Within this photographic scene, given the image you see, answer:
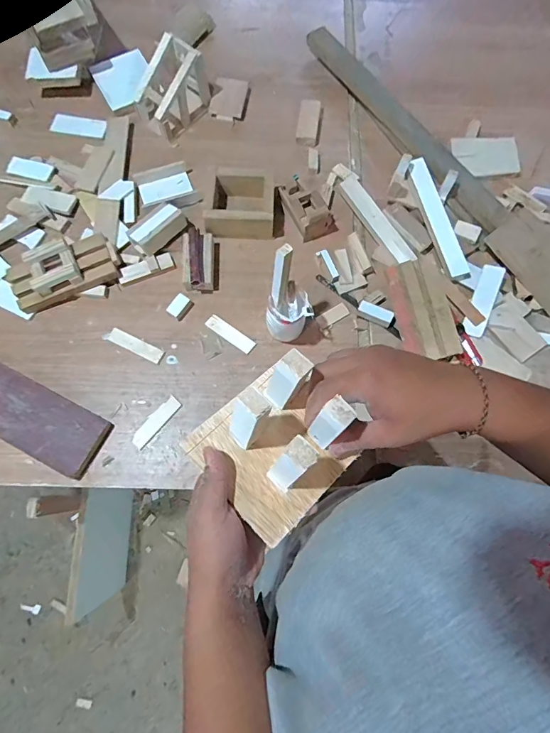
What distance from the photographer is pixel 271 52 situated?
857 mm

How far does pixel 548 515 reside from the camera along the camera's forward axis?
23.0 cm

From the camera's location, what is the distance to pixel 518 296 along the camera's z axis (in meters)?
0.693

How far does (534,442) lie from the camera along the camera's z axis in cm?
32.3

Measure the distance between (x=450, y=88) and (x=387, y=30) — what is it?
19.7 centimetres

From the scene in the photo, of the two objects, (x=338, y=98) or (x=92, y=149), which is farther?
(x=338, y=98)

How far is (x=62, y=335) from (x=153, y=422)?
0.718 ft

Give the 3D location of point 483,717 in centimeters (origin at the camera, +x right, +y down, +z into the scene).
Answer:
(8.6, 14.5, 16.5)

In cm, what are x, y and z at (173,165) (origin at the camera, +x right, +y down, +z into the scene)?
(-19.0, -37.7, 74.7)

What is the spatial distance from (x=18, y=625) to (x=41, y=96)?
1.428 m

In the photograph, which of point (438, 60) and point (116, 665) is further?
point (116, 665)

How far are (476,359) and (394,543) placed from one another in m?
0.463

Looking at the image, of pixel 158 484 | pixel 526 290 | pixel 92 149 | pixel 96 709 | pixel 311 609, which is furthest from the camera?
pixel 96 709

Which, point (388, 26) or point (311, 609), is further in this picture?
point (388, 26)

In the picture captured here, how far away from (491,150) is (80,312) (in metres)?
0.809

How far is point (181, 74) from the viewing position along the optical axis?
0.732 m

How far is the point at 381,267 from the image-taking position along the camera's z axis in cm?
69.4

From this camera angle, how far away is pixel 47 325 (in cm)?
66.4

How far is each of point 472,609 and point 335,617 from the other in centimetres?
9.2

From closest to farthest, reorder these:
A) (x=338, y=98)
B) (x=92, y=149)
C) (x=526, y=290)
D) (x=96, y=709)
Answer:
(x=526, y=290) < (x=92, y=149) < (x=338, y=98) < (x=96, y=709)

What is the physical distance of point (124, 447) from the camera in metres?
0.609

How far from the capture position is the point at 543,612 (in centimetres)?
18.6

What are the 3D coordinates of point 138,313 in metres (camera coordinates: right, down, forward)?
(-0.230, -0.089, 0.670)
